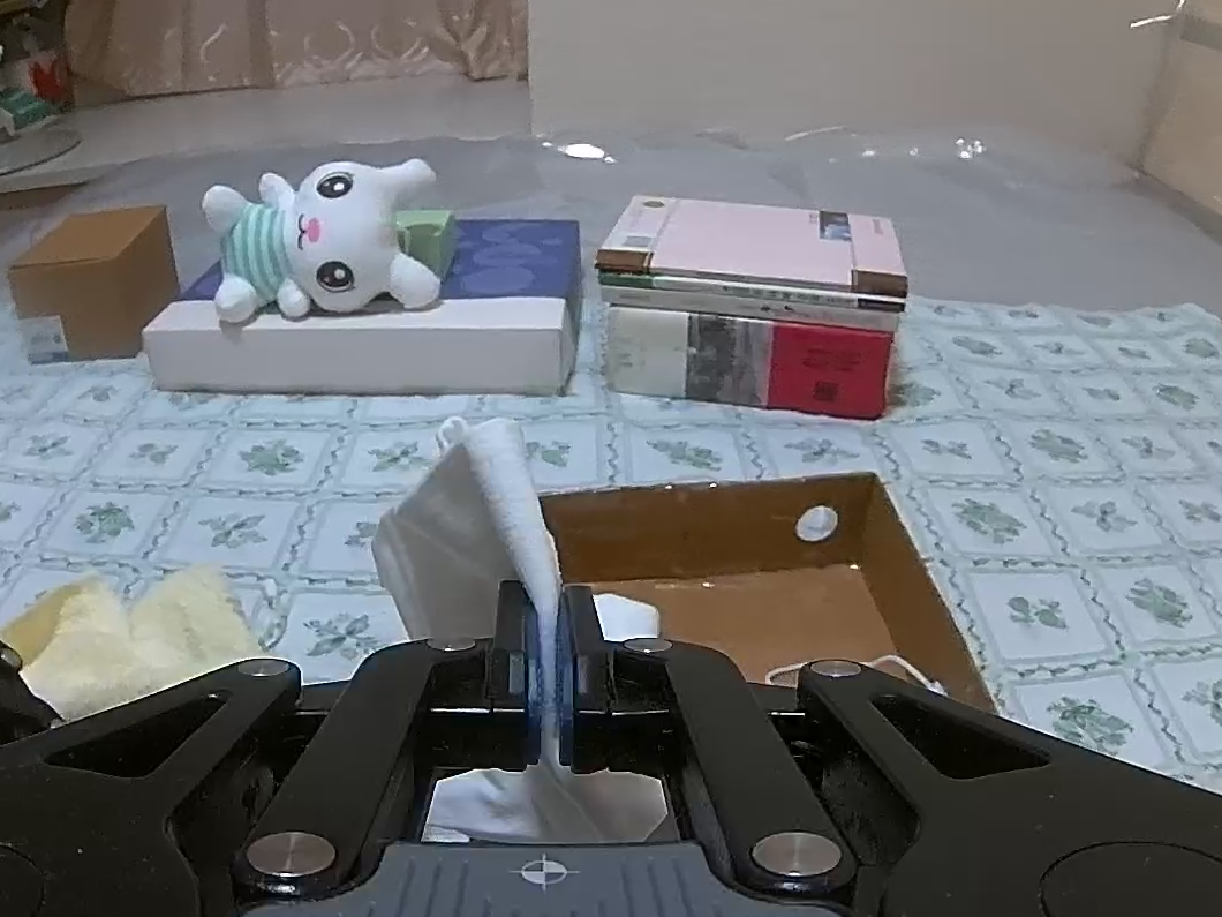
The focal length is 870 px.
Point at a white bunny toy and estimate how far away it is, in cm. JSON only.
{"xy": [316, 243], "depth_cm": 64.2}
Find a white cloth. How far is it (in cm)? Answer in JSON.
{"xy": [470, 530], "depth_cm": 14.4}
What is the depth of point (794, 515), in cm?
46.1
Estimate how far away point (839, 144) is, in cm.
133.9
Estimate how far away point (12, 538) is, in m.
0.515
